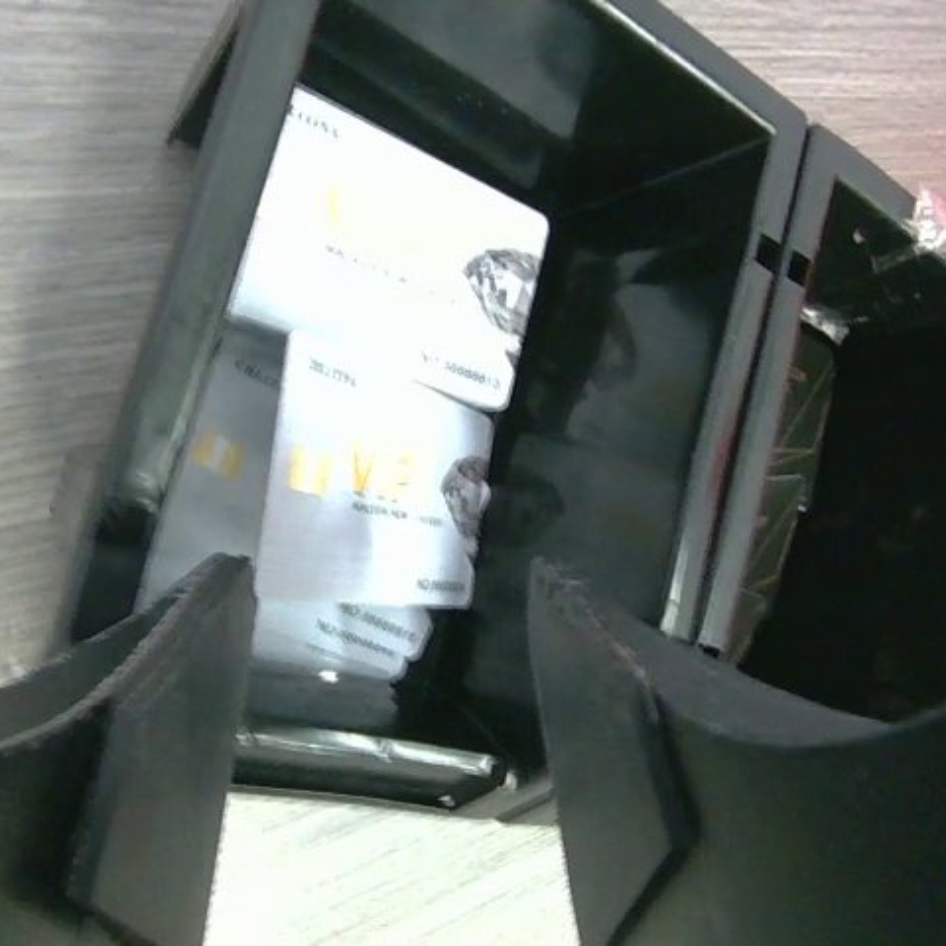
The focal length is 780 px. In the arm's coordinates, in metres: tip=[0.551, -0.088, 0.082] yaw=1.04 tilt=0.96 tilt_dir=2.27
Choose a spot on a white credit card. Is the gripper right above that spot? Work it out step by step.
White credit card: pixel (375, 503)
Going straight down, the gripper lands at: (304, 550)
Error right in the image ~ 0.019 m
Error up in the image ~ 0.011 m
Image right, in the arm's axes = (cos(yaw), sin(yaw)) = (cos(1.04), sin(1.04)) = (0.506, 0.862)
Image up, in the arm's axes = (-sin(yaw), cos(yaw)) = (-0.862, 0.506)
Move = error right * image right + error up * image up = 0.019 * (0.506, 0.862) + 0.011 * (-0.862, 0.506) = (0.000, 0.022) m
Goal = tip + move = (0.551, -0.088) + (0.000, 0.022) = (0.551, -0.066) m
Distance to move = sqrt(0.000**2 + 0.022**2) = 0.022 m
Lined up (within 0.02 m)? 0.022 >= 0.02, so no
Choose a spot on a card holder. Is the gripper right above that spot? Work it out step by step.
Card holder: pixel (655, 156)
Going straight down, the gripper lands at: (304, 550)
Error right in the image ~ 0.071 m
Error up in the image ~ 0.095 m
Image right, in the arm's axes = (cos(yaw), sin(yaw)) = (cos(1.04), sin(1.04)) = (0.506, 0.862)
Image up, in the arm's axes = (-sin(yaw), cos(yaw)) = (-0.862, 0.506)
Move = error right * image right + error up * image up = 0.071 * (0.506, 0.862) + 0.095 * (-0.862, 0.506) = (-0.046, 0.109) m
Goal = tip + move = (0.551, -0.088) + (-0.046, 0.109) = (0.505, 0.021) m
Distance to move = sqrt((-0.046)**2 + 0.109**2) = 0.118 m
Lined up (within 0.02 m)? 0.118 >= 0.02, so no
